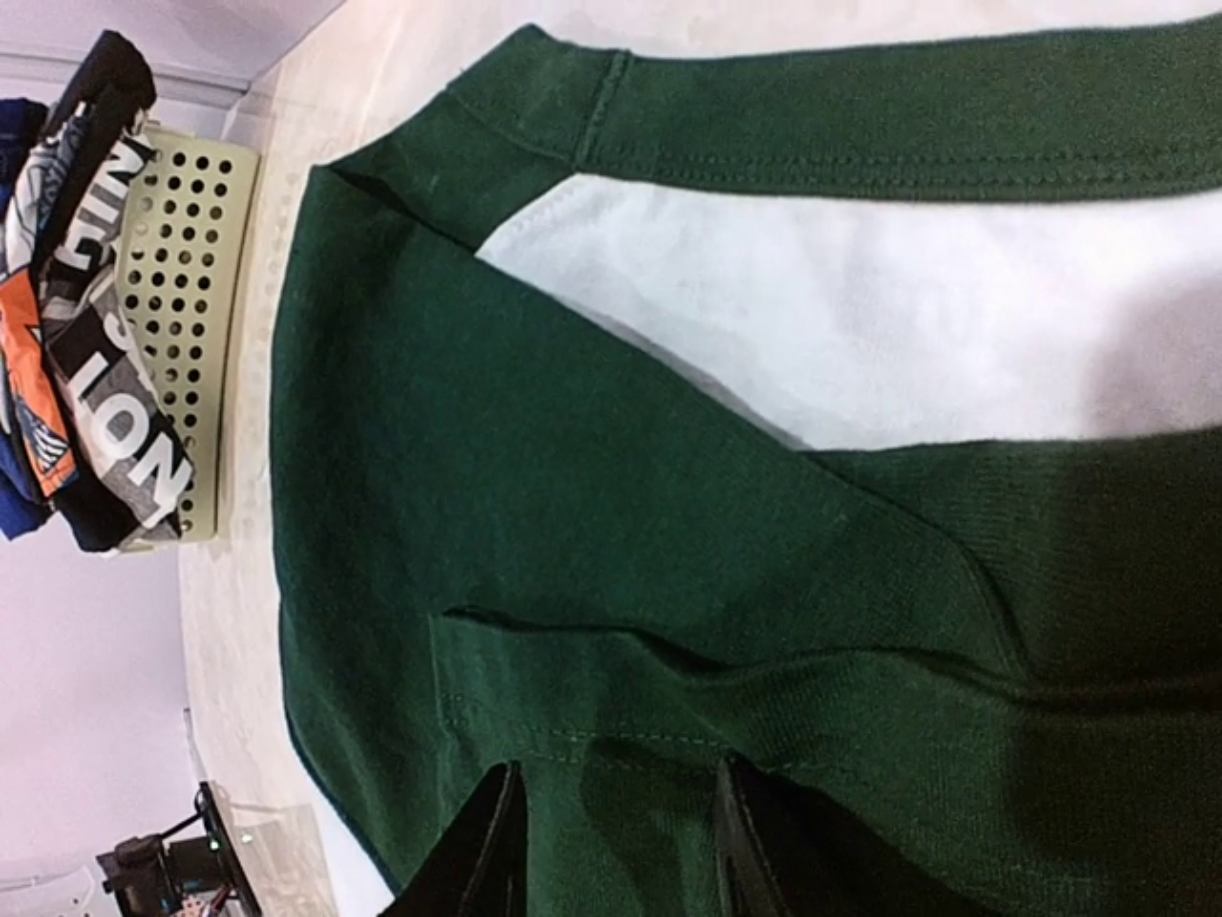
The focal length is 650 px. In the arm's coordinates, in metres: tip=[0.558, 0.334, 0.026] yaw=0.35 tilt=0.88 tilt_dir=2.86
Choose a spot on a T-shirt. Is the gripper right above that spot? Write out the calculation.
T-shirt: pixel (745, 405)
Going straight down, the gripper lands at: (673, 767)
Gap right in the picture ≈ 0.011 m
Gap up in the picture ≈ 0.061 m
Picture right, in the arm's axes = (cos(yaw), sin(yaw)) = (cos(0.35), sin(0.35)) = (0.939, 0.343)
Picture up, in the arm's axes = (-sin(yaw), cos(yaw)) = (-0.343, 0.939)
Move = gap right × picture right + gap up × picture up = 0.011 × (0.939, 0.343) + 0.061 × (-0.343, 0.939) = (-0.011, 0.061) m
New position = tip + move = (0.558, 0.334) + (-0.011, 0.061) = (0.547, 0.395) m
Distance to move = √((-0.011)² + 0.061²) = 0.062 m
Lined up (within 0.02 m)? 0.062 ≥ 0.02, so no
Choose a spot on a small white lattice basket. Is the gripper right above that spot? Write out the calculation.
Small white lattice basket: pixel (188, 205)
Going straight down, the gripper lands at: (673, 767)
Gap right in the picture ≈ -0.333 m
Gap up in the picture ≈ 0.222 m
Picture right, in the arm's axes = (cos(yaw), sin(yaw)) = (cos(0.35), sin(0.35)) = (0.939, 0.343)
Picture up, in the arm's axes = (-sin(yaw), cos(yaw)) = (-0.343, 0.939)
Move = gap right × picture right + gap up × picture up = -0.333 × (0.939, 0.343) + 0.222 × (-0.343, 0.939) = (-0.389, 0.094) m
New position = tip + move = (0.558, 0.334) + (-0.389, 0.094) = (0.169, 0.428) m
Distance to move = √((-0.389)² + 0.094²) = 0.400 m
Lined up (within 0.02 m)? 0.400 ≥ 0.02, so no
